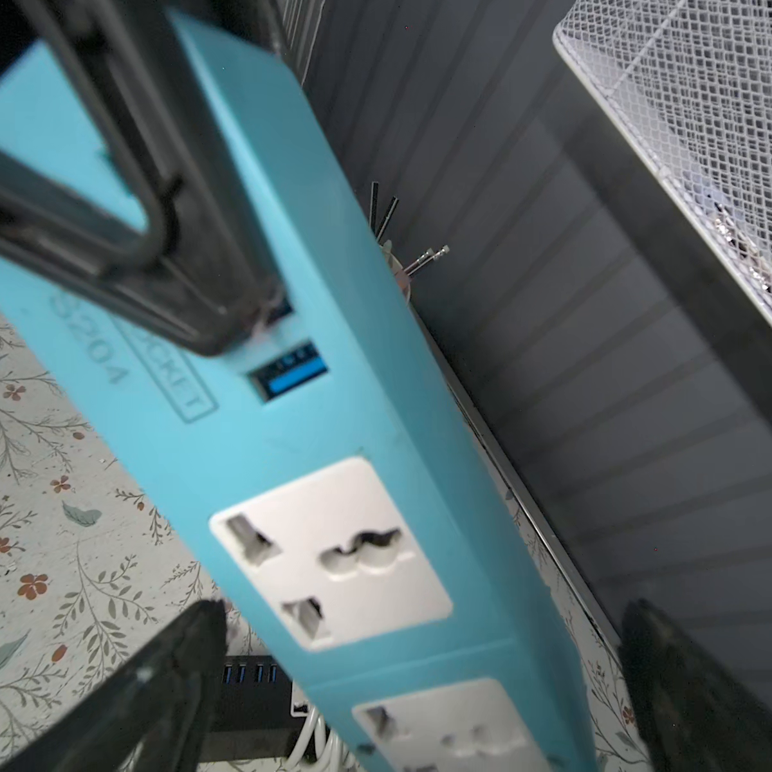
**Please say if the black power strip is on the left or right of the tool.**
Left.

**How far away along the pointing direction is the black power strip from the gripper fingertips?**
97 mm.

